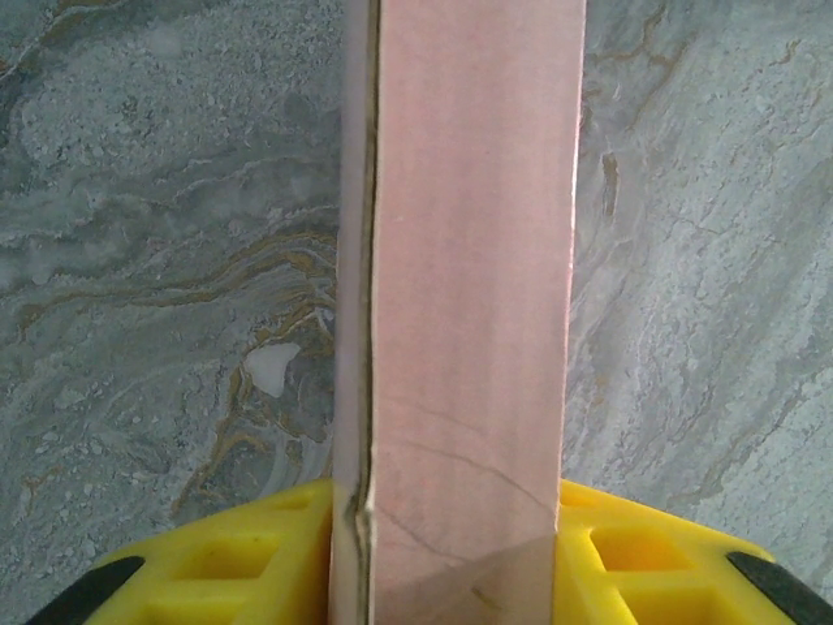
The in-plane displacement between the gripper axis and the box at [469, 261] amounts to 4 millimetres to the right and 50 millimetres up.
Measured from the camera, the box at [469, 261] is 63 millimetres away.
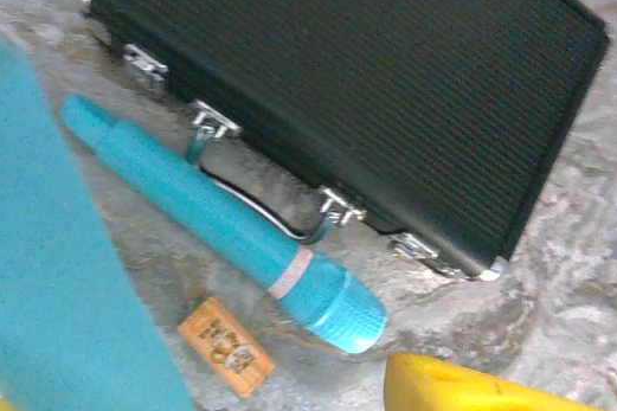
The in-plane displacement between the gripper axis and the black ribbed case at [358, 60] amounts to 55 millimetres to the right and 32 millimetres up.
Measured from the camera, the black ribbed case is 270 millimetres away.
